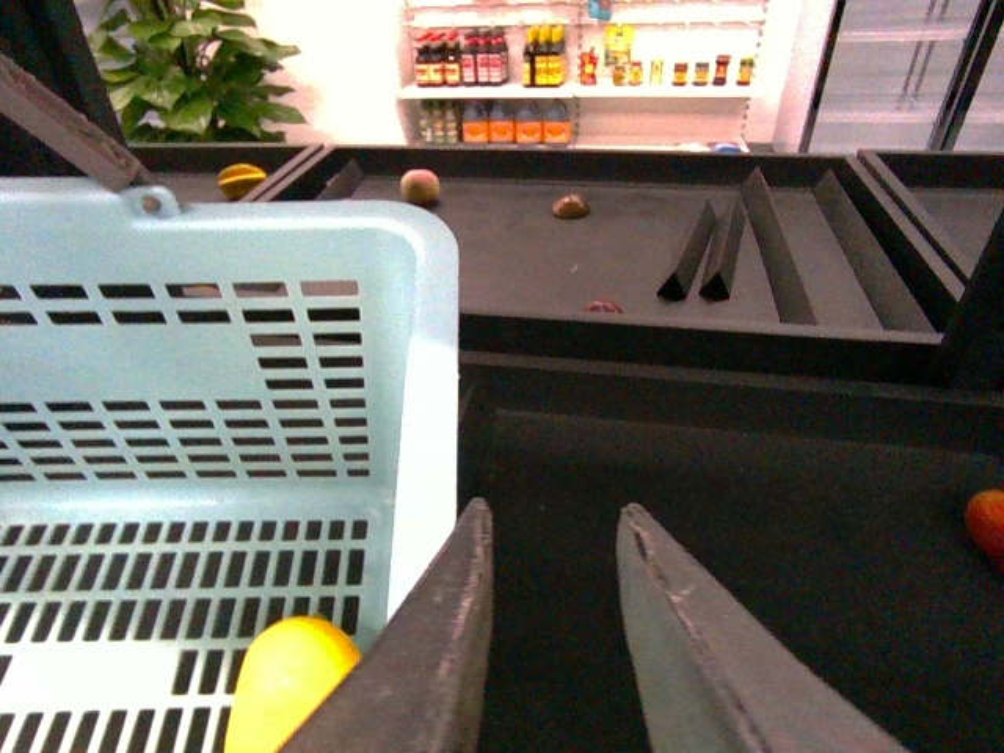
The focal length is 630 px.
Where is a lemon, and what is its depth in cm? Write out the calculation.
Location: (242, 176)
Edges: (223, 190), (254, 166)
Size in pixels = sqrt((254 - 223)^2 + (190 - 166)^2) = 39 px
Actual size: about 9.2 cm
Distance = focal length * actual size / size in pixels = 630 * 9.2 / 39 = 148.6 cm
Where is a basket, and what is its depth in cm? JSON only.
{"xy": [228, 391], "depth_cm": 32.0}
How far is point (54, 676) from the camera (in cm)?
32.5
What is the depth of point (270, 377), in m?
0.313
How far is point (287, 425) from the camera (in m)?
0.341
